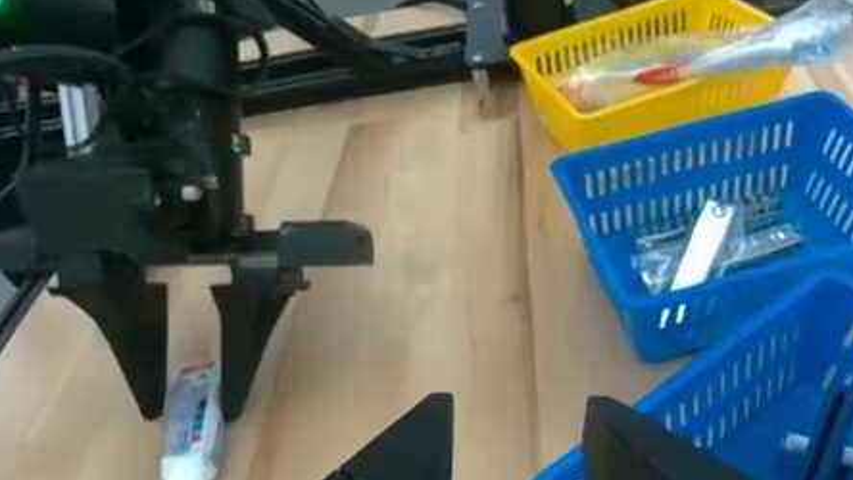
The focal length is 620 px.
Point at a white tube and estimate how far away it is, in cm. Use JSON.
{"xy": [193, 409], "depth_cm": 30.4}
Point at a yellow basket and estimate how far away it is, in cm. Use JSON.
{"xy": [700, 10], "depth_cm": 43.4}
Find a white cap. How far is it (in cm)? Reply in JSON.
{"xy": [189, 473], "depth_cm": 27.6}
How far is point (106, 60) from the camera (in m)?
0.256
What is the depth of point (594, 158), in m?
0.317
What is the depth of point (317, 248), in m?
0.282
